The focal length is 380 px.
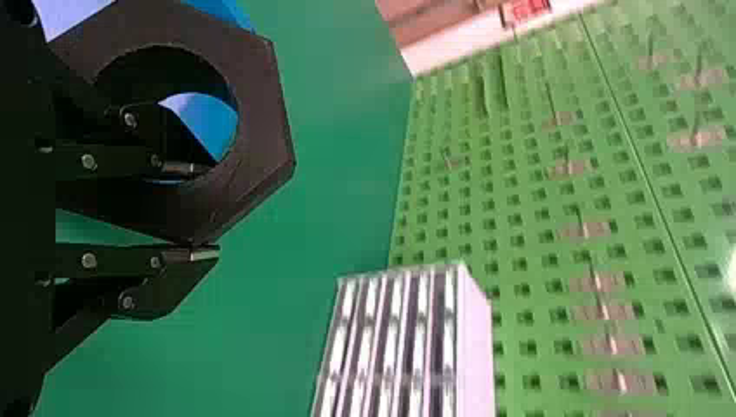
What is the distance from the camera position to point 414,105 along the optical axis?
3.759 ft

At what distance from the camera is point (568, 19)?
39.95 inches

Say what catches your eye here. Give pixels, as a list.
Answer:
- nut [266, 131]

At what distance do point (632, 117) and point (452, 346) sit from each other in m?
0.599

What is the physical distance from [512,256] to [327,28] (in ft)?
1.974

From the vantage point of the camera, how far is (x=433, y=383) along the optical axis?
1.517 feet

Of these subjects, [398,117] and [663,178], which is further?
[398,117]

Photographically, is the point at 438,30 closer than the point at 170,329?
No

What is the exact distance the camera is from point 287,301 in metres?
0.534

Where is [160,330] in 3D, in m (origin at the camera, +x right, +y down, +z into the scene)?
(-0.212, 0.120, 0.376)

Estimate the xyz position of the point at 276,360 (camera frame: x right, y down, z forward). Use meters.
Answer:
(-0.124, 0.198, 0.497)

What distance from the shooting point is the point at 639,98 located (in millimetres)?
745

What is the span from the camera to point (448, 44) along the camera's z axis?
1.484 meters

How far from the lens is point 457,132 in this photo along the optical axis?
0.965 metres

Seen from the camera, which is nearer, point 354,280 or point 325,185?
point 354,280

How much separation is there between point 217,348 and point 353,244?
1.085 feet

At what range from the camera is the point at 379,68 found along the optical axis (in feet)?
3.290

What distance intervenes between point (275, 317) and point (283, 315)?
1.8 centimetres
